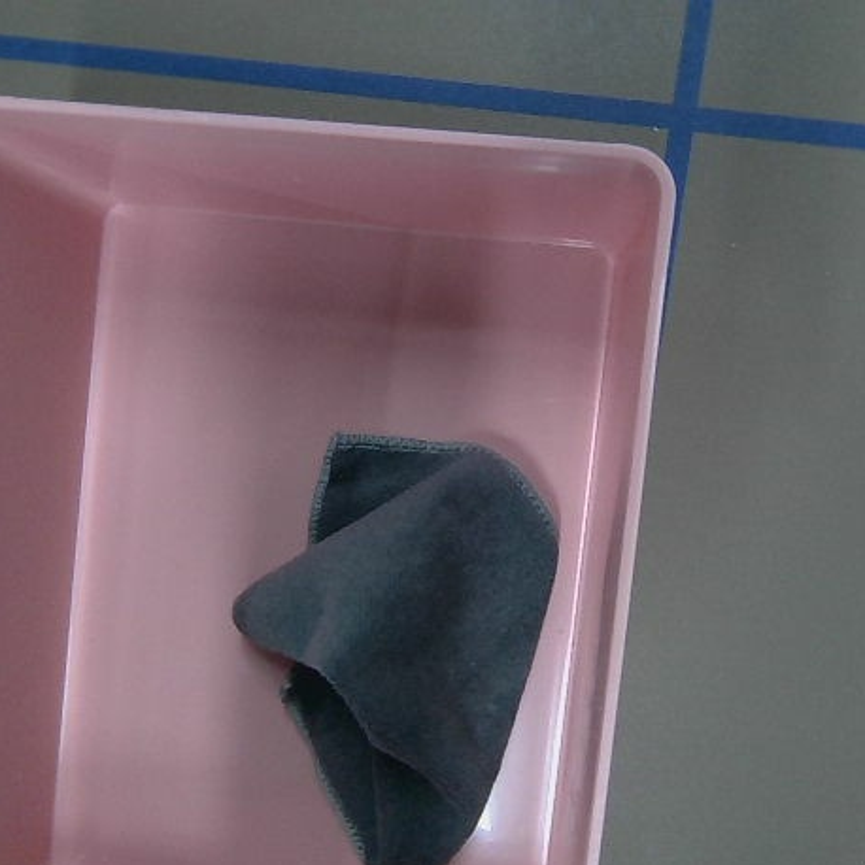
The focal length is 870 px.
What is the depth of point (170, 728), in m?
0.389
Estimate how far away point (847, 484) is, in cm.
36.2
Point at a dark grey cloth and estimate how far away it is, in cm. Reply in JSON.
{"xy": [412, 644], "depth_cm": 33.3}
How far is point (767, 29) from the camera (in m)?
0.357
